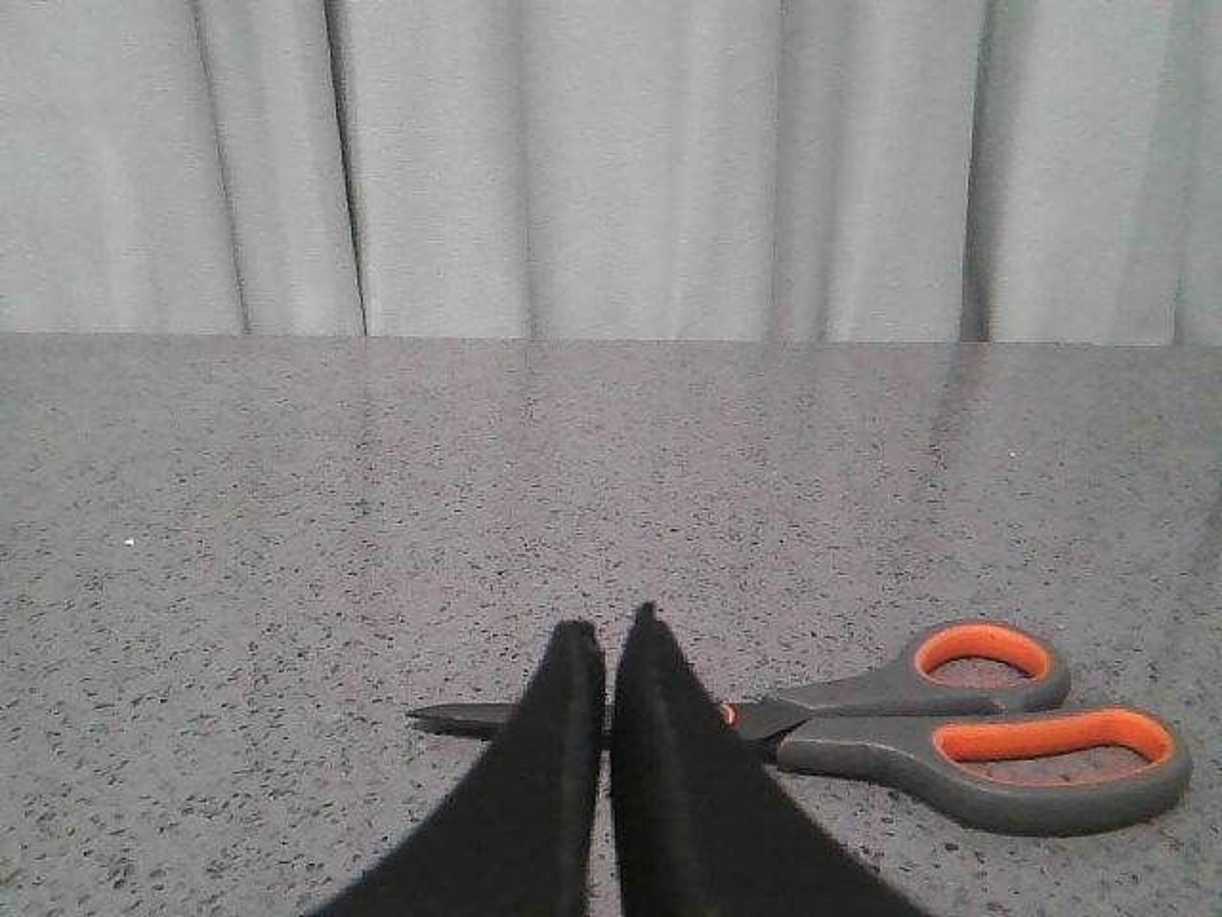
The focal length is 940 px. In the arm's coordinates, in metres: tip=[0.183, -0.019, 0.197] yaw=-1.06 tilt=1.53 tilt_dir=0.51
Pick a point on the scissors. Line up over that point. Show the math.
Scissors: at (900, 717)
Going straight down, the gripper lands: below the picture
Gap right in the picture ≈ 0.084 m
Gap up in the picture ≈ 0.105 m
Picture right, in the arm's axes = (cos(yaw), sin(yaw)) = (cos(-1.06), sin(-1.06)) = (0.489, -0.872)
Picture up, in the arm's axes = (-sin(yaw), cos(yaw)) = (0.872, 0.489)
Move = gap right × picture right + gap up × picture up = 0.084 × (0.489, -0.872) + 0.105 × (0.872, 0.489) = (0.133, -0.022) m
Target = tip + move = (0.183, -0.019) + (0.133, -0.022) = (0.316, -0.041) m
Length of the move = √(0.133² + (-0.022)²) = 0.135 m
Already lined up (within 0.02 m)? 0.135 ≥ 0.02, so no
